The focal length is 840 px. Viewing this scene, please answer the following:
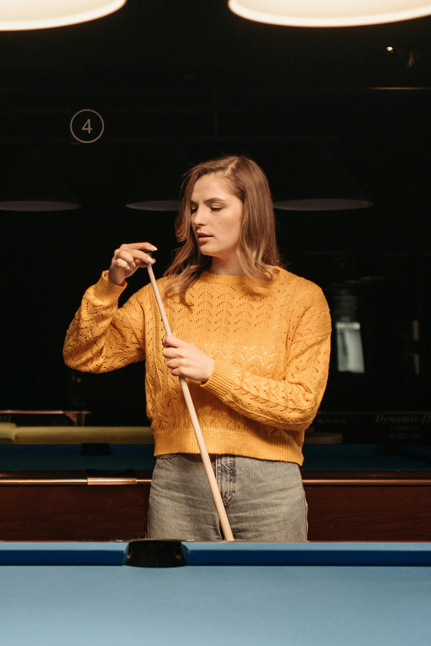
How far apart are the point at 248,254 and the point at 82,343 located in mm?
522

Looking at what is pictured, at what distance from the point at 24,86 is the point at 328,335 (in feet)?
15.0

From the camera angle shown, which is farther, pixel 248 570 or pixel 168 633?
pixel 248 570

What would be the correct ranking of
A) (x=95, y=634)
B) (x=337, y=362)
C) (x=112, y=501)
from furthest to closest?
(x=337, y=362) → (x=112, y=501) → (x=95, y=634)

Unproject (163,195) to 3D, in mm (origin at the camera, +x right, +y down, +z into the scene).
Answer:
(-284, -699, 4551)

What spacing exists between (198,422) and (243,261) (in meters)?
0.46

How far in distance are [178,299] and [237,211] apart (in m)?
0.29

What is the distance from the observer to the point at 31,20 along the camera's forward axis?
185 cm

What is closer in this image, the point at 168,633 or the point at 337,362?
the point at 168,633

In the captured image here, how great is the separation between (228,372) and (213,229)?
1.38 feet

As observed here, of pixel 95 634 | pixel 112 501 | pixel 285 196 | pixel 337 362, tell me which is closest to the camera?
pixel 95 634

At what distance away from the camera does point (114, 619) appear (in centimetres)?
130

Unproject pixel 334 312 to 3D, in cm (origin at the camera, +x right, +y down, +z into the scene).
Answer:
(111, -10, 783)

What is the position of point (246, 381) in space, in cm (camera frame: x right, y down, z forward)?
(8, 14, 209)

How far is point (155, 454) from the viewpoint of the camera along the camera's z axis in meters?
2.26

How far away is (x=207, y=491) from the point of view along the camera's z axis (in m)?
2.15

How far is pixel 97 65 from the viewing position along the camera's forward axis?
570 centimetres

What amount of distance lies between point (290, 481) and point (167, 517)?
1.08ft

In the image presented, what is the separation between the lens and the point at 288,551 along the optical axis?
5.50 feet

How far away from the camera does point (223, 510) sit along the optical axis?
6.77 ft

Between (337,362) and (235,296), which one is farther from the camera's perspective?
(337,362)

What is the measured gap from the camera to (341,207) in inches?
190

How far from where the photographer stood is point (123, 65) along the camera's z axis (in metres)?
5.98
